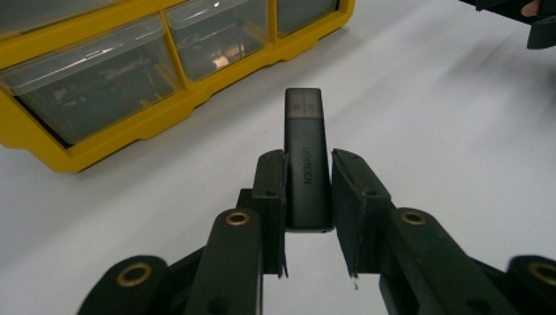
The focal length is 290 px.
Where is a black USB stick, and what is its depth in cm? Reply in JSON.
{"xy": [304, 158], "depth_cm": 9.6}
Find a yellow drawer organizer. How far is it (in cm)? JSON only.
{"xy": [131, 84], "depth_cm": 25.3}
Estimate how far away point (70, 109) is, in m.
0.230
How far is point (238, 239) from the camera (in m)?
0.062
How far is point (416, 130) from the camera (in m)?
0.293
